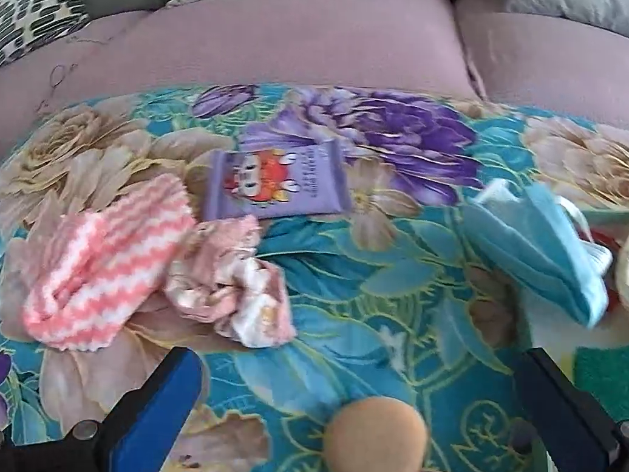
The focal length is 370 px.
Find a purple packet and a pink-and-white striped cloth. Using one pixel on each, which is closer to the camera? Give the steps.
Purple packet: at (277, 181), depth ≈ 25.5 cm
Pink-and-white striped cloth: at (108, 258), depth ≈ 20.8 cm
Comparison: 20.8 < 25.5
Closer to the camera: pink-and-white striped cloth
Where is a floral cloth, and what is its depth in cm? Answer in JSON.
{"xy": [399, 310], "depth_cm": 21.5}
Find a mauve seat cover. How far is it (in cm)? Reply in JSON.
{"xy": [567, 66], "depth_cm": 42.3}
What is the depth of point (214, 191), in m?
0.258
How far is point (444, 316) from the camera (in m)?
0.211
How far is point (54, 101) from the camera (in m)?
0.464
